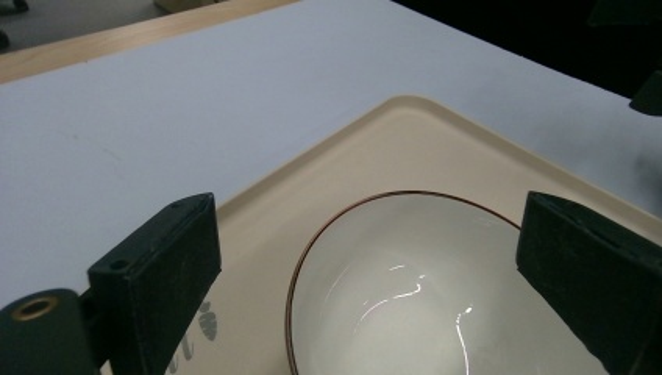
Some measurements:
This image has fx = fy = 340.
The spot at pixel (611,261) or the bowl at (406,305), farther from camera?
Answer:
The bowl at (406,305).
Which is the far one, the spot at pixel (141,210) or the spot at pixel (356,44)?
Answer:
The spot at pixel (356,44).
depth of the spot at pixel (405,283)
Round it. Write numbers in words.
Answer:
Seven inches.
Quick check: how far is the bowl at (406,305) from the spot at pixel (611,261)? Round it. Write numbers in words.
Answer:
Five inches.
Could you estimate how far the spot at pixel (378,16) is from the camera? Round it. Write numbers in words.
Answer:
Eighteen inches.
How far away from the viewer does the spot at pixel (149,161) sit? Round it. Write numbers in words.
Answer:
Nine inches.
dist the spot at pixel (405,283) to the spot at pixel (378,16)? Round it. Write numbers in words.
Answer:
Fifteen inches.
Give me the direct distance from the spot at pixel (149,161) to the spot at pixel (149,269). Round it. Write numbers in words.
Answer:
Eight inches.
